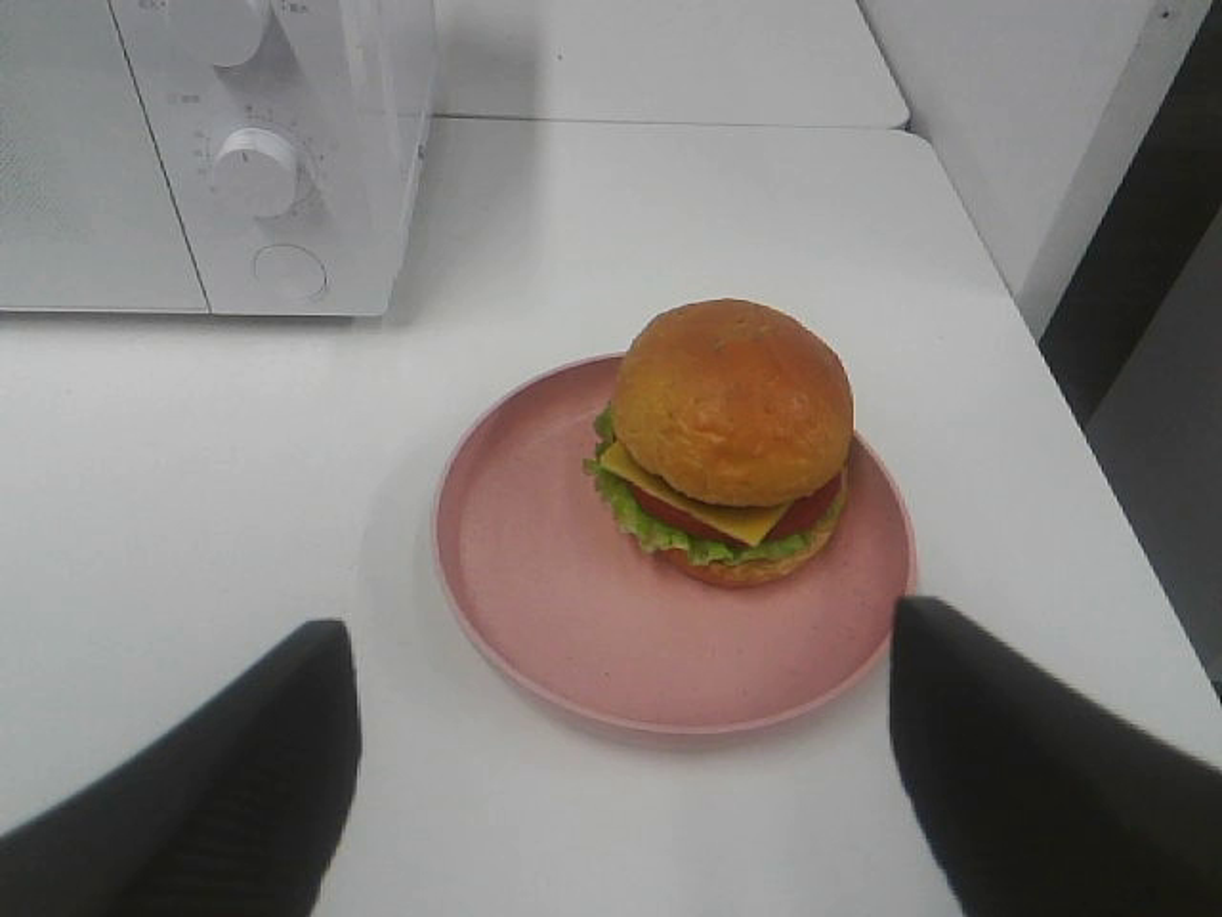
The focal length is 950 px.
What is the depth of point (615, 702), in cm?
36.4
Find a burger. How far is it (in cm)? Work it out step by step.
Position in the image: (728, 430)
Edges: (676, 565), (784, 314)
Apparent span = sqrt((784 - 676)^2 + (565 - 314)^2) = 273 px
Actual span ≈ 11.0 cm
Distance from the camera = focal length * actual span / apparent span = 950 * 11.0 / 273 = 38.3 cm
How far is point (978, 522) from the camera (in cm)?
44.7
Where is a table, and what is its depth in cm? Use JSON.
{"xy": [191, 478], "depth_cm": 43.8}
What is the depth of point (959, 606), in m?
0.416
